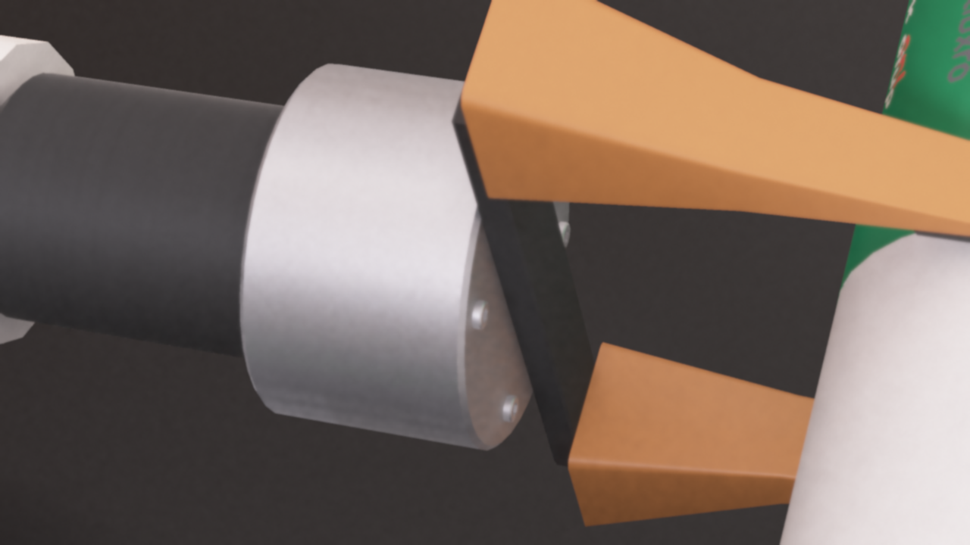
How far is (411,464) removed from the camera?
572 millimetres

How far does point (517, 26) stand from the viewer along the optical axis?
0.402m

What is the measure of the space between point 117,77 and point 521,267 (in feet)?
0.930

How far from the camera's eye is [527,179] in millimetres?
411

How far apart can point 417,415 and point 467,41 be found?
0.935ft

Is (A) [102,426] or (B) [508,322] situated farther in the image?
(A) [102,426]

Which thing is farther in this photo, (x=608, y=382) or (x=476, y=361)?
(x=608, y=382)

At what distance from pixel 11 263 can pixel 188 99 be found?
4.4cm

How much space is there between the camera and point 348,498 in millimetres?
563

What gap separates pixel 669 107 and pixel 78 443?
0.721ft

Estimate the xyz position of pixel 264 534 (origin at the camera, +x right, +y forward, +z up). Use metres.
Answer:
(-0.047, 0.553, -0.056)

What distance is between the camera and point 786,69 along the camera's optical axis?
2.339 ft

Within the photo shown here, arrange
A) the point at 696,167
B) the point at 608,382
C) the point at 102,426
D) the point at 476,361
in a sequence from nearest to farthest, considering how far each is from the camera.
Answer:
the point at 696,167, the point at 476,361, the point at 608,382, the point at 102,426

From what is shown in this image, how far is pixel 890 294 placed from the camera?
1.369ft

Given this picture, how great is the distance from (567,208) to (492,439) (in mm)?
52

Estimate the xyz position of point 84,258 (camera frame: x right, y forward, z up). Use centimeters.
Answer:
(-7.1, 46.6, 0.2)

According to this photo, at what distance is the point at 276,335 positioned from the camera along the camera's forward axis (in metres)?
0.449

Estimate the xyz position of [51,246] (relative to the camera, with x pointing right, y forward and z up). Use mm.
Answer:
(-78, 467, 5)

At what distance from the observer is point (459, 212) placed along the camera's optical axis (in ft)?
1.435

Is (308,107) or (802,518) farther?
(308,107)

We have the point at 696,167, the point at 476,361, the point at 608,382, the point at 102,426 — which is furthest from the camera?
the point at 102,426

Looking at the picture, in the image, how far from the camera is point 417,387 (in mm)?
446

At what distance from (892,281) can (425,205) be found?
7.9 centimetres
